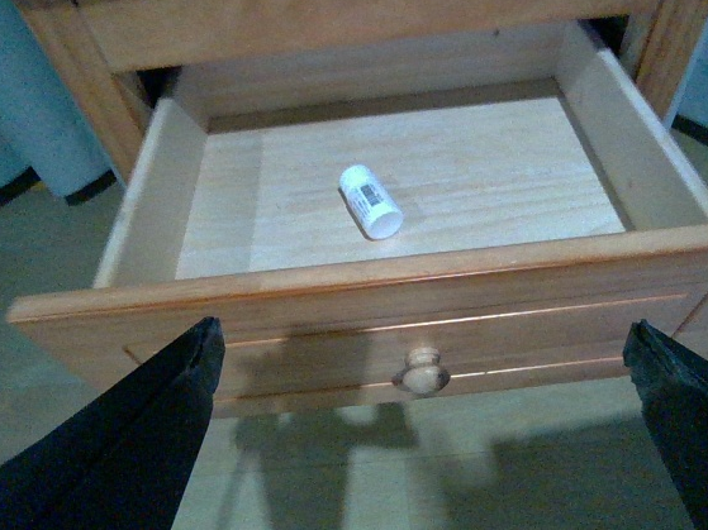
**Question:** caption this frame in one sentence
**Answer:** A small white cylindrical container with a printed label lies inside an open wooden drawer, with dark gripper fingers at the lower left and right edges.

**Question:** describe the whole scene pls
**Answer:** A light wooden drawer with a round knob is pulled out of a wooden frame, and a small white cylinder with a label lies on its side in it. Two dark gripper fingers come in from the lower corners, and shadows fall on the drawer front and the floor. Pale blue surfaces are visible behind the frame at the sides.

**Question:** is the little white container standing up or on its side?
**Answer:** lying on its side

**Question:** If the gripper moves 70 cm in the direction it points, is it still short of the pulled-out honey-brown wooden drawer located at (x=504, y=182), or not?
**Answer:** Nope.

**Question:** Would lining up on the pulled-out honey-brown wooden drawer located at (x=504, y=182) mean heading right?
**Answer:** Yep.

